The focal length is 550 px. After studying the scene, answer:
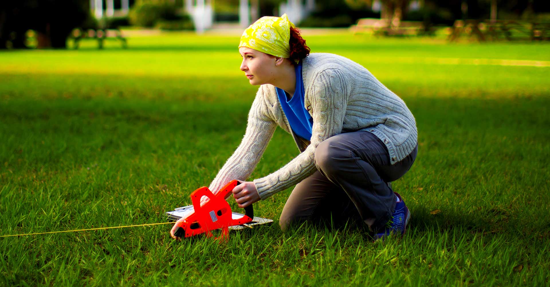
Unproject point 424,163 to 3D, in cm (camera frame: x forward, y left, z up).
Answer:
(473, -129, -17)

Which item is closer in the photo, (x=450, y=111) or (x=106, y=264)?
(x=106, y=264)

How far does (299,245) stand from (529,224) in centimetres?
138

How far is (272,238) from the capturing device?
296 cm

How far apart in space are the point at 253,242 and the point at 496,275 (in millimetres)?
1182

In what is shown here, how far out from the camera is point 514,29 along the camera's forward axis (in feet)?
93.2

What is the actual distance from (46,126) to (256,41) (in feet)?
13.6

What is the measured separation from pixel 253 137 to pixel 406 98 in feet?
19.8

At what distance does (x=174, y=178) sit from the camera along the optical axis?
4.16 m

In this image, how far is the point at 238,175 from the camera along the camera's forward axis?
10.1ft

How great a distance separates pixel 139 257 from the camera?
271 cm

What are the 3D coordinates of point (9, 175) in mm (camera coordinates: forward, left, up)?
(4191, 2034, -243)

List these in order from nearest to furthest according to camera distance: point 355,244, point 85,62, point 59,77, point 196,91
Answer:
point 355,244
point 196,91
point 59,77
point 85,62

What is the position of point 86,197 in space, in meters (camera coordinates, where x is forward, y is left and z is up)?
(3.65, 1.26, -0.36)

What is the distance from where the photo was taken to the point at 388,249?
2.75 meters

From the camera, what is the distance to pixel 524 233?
3.07 m

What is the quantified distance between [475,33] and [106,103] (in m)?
24.2

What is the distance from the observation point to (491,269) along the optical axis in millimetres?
2553

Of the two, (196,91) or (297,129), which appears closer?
(297,129)

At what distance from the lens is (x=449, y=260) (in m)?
2.62

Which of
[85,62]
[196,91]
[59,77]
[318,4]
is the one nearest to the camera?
[196,91]

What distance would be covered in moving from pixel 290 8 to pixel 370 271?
172 ft

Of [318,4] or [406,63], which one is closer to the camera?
[406,63]
